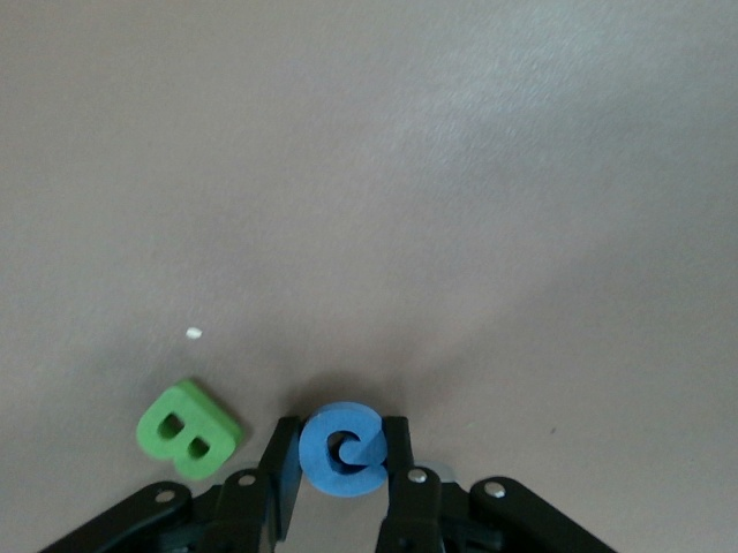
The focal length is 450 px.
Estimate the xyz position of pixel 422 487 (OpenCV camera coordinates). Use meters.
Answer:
(0.013, 0.053, 0.111)

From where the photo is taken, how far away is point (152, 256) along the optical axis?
0.15 metres

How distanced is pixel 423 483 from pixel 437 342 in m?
0.05

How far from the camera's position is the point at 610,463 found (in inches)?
6.31

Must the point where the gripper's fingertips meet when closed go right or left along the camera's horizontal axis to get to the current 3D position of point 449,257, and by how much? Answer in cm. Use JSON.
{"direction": "right", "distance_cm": 3.8}

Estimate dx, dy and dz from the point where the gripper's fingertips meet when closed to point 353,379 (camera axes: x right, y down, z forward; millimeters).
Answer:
(4, -24, -6)

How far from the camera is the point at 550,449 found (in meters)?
0.16

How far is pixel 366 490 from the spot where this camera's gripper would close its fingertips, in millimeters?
23

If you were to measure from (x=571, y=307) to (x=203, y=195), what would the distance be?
13.4 cm

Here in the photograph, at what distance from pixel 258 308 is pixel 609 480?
14.1cm

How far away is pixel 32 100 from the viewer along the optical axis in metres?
0.15

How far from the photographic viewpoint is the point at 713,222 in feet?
0.50

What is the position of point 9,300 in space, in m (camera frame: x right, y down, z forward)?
(-0.128, 0.008, 0.156)

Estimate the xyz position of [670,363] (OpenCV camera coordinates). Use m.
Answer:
(0.106, 0.030, 0.157)

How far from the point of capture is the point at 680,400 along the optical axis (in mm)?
158

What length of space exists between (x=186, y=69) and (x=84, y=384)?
11.6 centimetres

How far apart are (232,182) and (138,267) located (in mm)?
45

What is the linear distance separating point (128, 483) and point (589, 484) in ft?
0.55

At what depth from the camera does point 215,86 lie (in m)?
0.15

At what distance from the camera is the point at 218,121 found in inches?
5.95

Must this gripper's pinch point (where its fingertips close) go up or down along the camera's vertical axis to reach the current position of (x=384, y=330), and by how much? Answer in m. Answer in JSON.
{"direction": "up", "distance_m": 0.042}

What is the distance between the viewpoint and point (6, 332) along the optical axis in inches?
6.20
